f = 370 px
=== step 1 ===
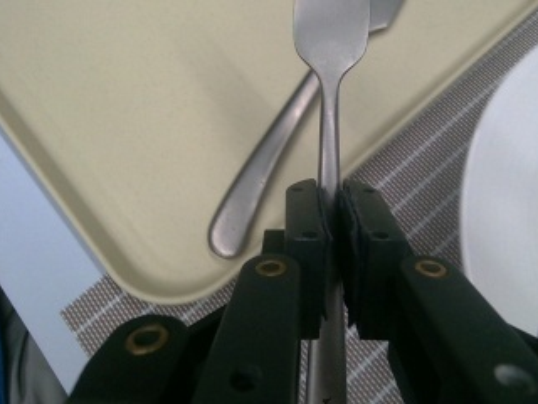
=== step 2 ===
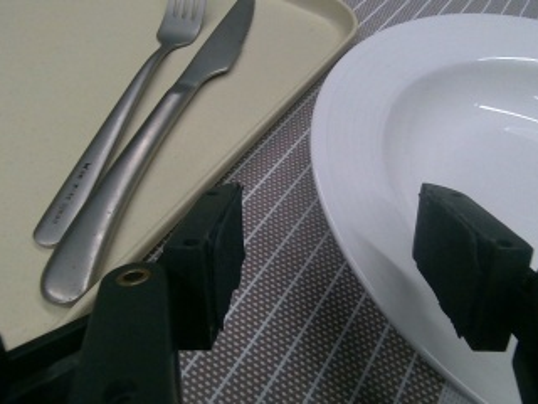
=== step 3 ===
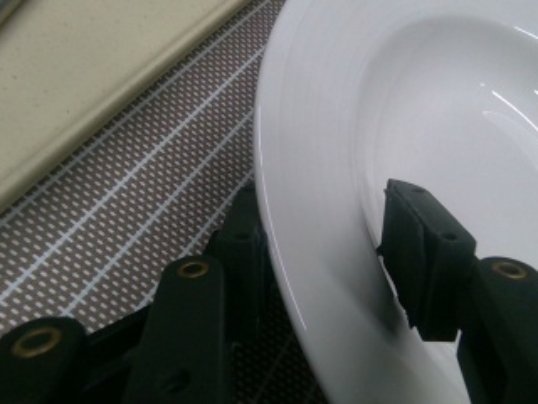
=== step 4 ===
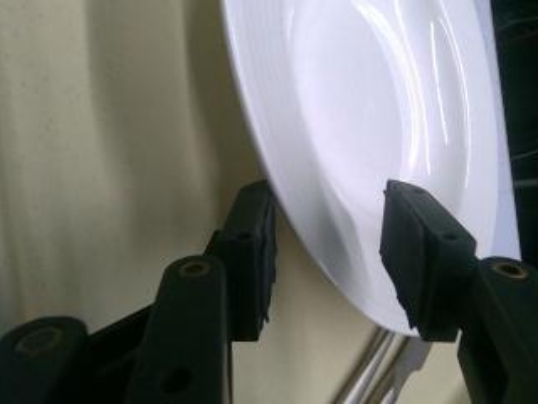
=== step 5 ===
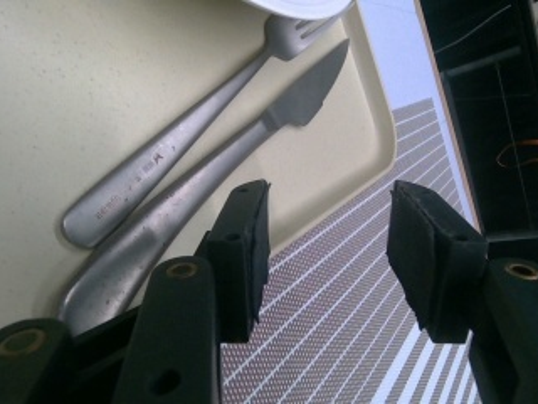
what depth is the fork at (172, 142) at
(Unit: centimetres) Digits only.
13.4
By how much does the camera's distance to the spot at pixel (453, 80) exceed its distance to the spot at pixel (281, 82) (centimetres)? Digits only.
130.3
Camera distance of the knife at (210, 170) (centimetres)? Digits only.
14.1
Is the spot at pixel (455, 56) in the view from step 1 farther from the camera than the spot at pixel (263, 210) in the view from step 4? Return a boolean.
true
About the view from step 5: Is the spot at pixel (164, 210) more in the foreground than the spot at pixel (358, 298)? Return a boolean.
true
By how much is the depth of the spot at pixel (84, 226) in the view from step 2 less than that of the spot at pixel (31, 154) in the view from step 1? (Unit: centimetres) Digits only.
3.3
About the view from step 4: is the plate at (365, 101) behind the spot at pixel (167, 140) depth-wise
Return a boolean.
true
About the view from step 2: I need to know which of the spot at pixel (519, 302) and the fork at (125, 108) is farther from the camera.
fork at (125, 108)
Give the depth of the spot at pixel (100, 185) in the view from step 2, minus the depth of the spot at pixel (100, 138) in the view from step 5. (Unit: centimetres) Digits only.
3.8
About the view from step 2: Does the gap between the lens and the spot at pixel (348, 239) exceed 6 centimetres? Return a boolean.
true
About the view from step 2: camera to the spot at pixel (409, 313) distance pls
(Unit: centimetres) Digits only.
10.0
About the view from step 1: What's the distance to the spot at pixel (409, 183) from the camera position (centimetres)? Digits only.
16.2
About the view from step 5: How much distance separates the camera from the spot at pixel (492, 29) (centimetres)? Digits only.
134.6
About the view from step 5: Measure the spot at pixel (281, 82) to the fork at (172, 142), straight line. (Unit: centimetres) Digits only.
7.8
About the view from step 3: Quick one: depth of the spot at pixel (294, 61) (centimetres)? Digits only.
9.3
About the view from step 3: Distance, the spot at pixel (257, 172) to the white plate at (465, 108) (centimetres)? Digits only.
11.3
